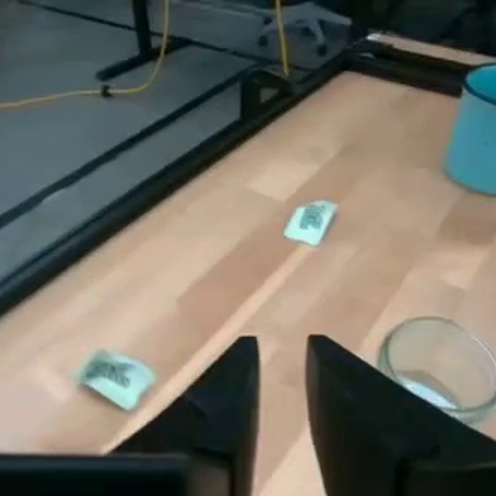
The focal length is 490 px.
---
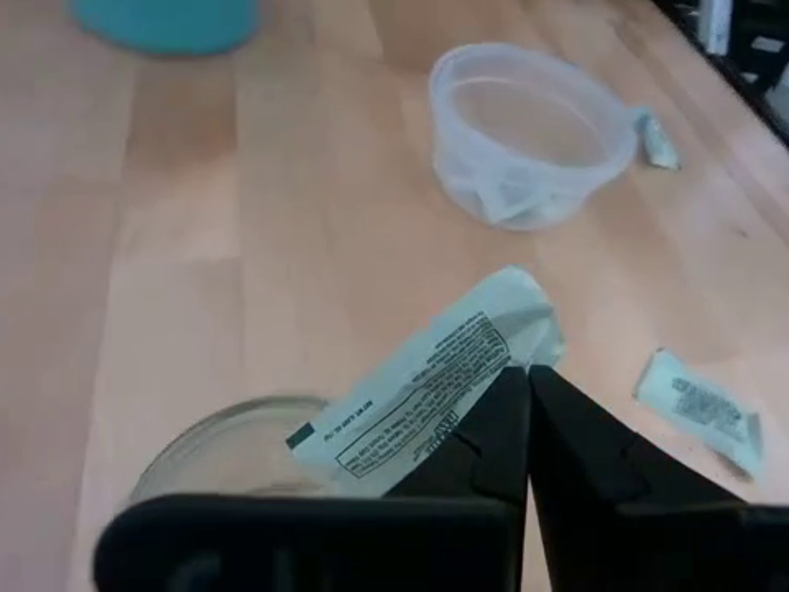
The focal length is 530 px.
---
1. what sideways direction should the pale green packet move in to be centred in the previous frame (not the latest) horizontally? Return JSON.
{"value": "right"}
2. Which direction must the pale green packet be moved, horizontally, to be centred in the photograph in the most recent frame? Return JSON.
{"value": "left"}
